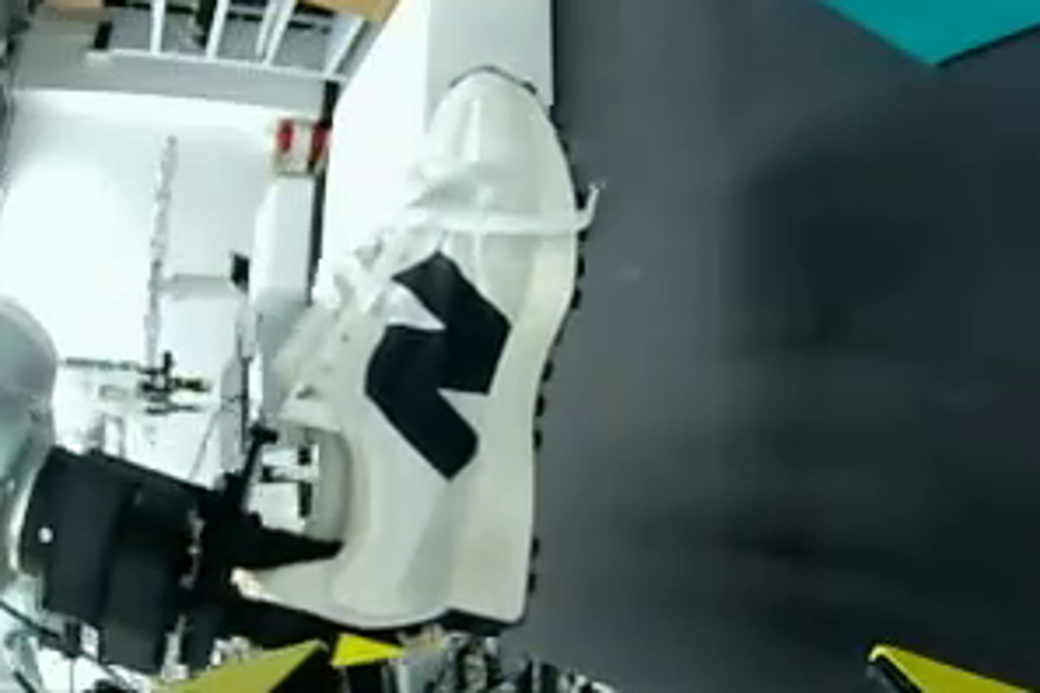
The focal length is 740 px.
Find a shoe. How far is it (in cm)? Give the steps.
Pixel: (414, 358)
Edge pixels: (298, 329), (543, 369)
Apparent size = √((543 - 298)² + (369 - 329)²) = 248 px
Physical size ≈ 11.7 cm
Distance from the camera = focal length × physical size / apparent size = 740 × 11.7 / 248 = 34.9 cm
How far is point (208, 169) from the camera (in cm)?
420.5
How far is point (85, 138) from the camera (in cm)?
380.2
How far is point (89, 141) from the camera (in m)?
3.813
